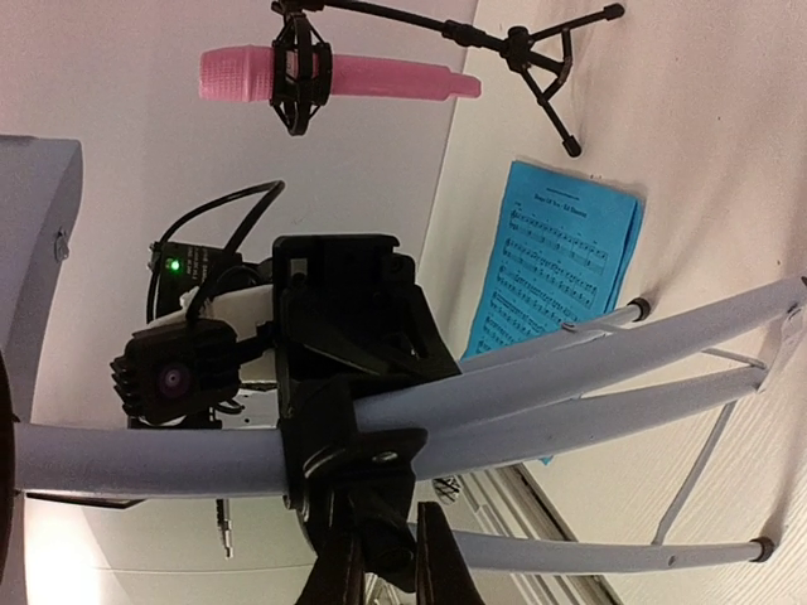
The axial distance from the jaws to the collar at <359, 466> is 0.8 centimeters.
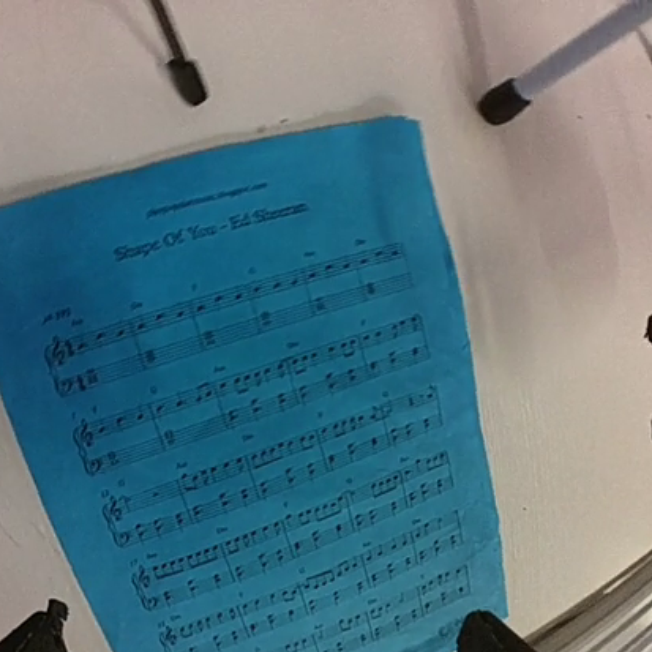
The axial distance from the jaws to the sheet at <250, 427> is 14.2 centimeters.
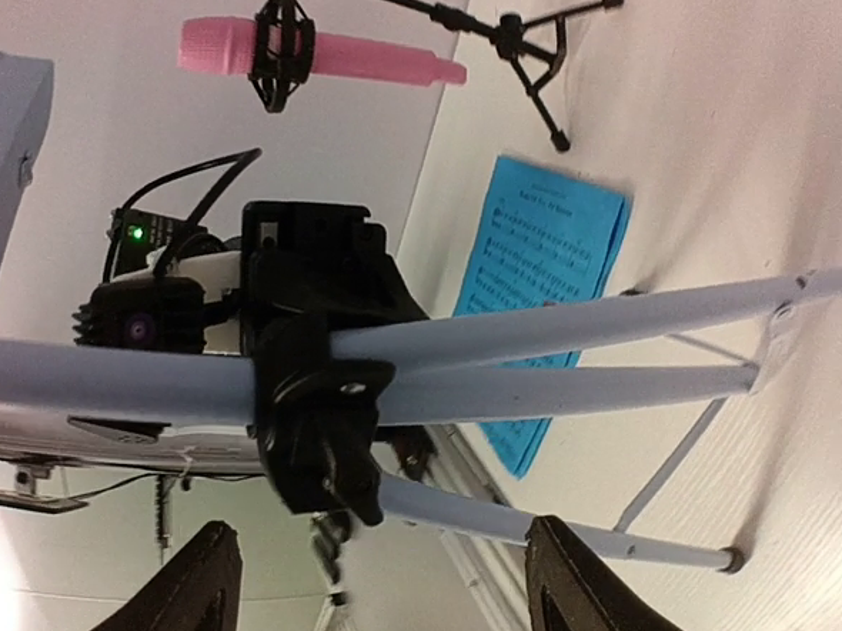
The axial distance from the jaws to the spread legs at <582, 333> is 6.3 centimeters.
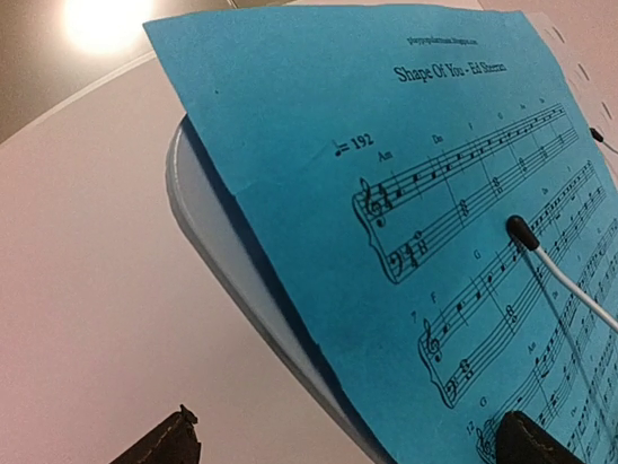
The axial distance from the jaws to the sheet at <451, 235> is 3.4 centimeters.
